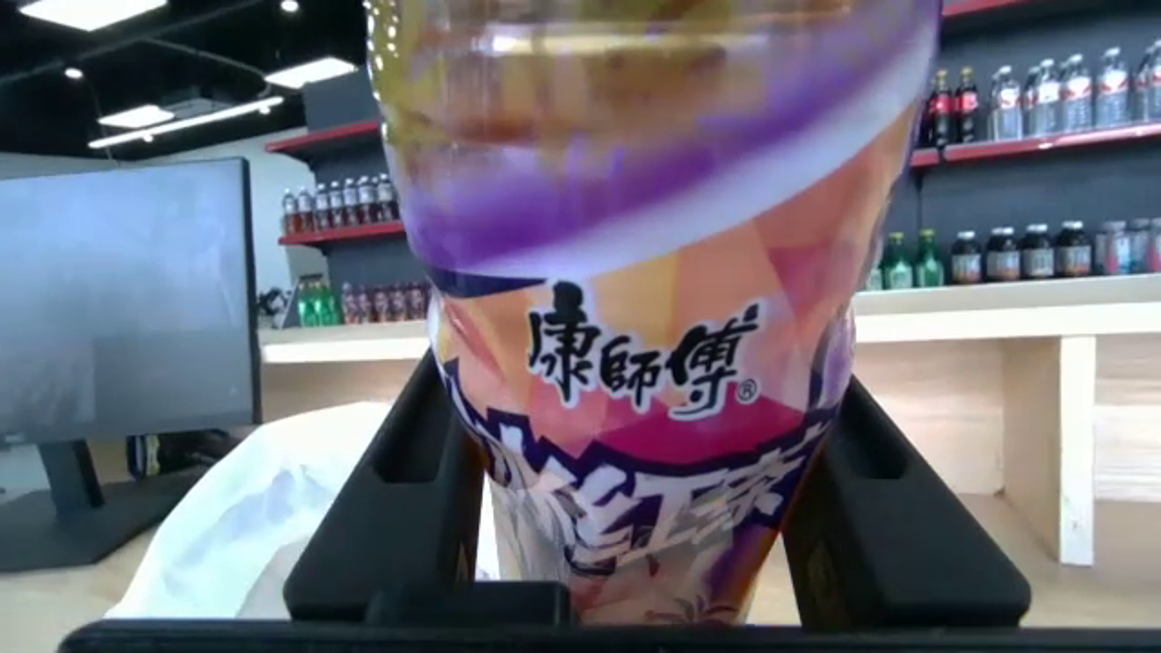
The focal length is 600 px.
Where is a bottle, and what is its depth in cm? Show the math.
Location: (1114, 73)
Edge pixels: (1112, 48), (1112, 126)
Size in pixels = 126 - 48 = 78 px
True size ~ 19.2 cm
Depth = focal length * true size / size in pixels = 600 * 19.2 / 78 = 147.7 cm
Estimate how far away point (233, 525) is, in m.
0.43
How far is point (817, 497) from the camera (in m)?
0.09
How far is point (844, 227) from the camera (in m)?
0.06
